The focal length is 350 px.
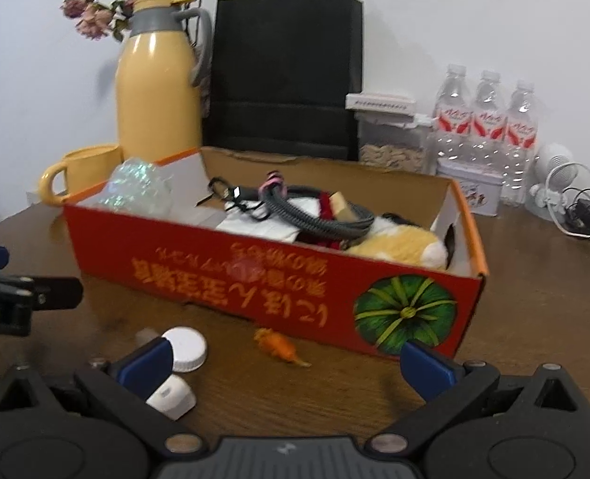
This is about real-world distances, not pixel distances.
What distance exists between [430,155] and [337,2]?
0.294 m

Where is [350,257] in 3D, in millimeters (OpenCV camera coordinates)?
(29, 10, 184)

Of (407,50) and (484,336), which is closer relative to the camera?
(484,336)

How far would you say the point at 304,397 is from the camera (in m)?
0.180

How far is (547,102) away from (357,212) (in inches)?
20.20

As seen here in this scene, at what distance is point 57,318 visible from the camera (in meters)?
0.225

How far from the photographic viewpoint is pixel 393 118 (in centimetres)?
46.1

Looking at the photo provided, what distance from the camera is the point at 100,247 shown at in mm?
258

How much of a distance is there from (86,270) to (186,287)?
125 millimetres

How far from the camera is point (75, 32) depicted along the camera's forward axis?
28.79 inches

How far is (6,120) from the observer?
0.974 metres

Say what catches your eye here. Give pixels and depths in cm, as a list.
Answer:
- white cap (184, 348): 19.6 cm

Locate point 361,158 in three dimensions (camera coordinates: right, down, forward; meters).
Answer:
(0.102, -0.126, 0.525)

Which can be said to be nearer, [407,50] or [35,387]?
[35,387]

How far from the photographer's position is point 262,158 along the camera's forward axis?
42.5cm

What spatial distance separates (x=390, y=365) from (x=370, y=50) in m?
0.557

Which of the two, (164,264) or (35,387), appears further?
(164,264)

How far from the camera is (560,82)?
17.63 inches
